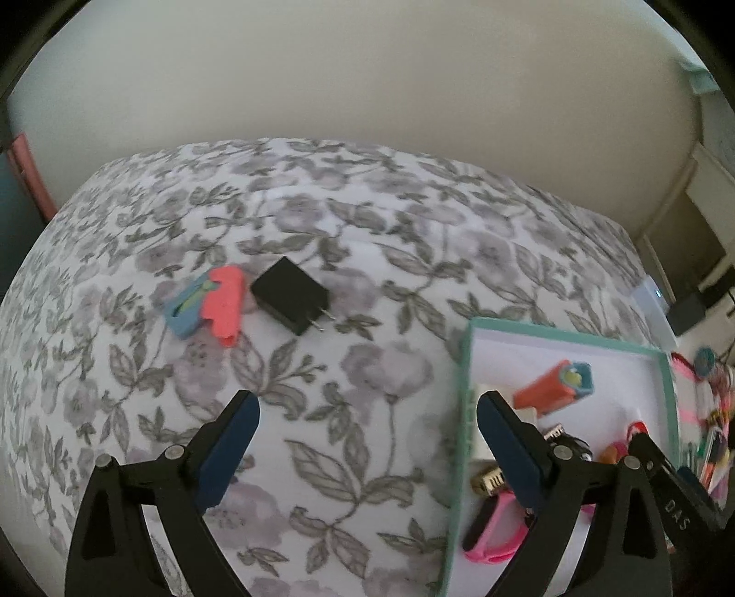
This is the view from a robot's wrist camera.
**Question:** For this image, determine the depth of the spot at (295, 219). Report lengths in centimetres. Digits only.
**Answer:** 27.3

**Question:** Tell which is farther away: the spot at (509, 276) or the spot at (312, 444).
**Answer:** spot at (509, 276)

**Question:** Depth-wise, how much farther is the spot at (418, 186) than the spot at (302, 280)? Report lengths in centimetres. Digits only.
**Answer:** 11.0

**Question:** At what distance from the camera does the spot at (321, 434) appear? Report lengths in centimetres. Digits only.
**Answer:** 17.7

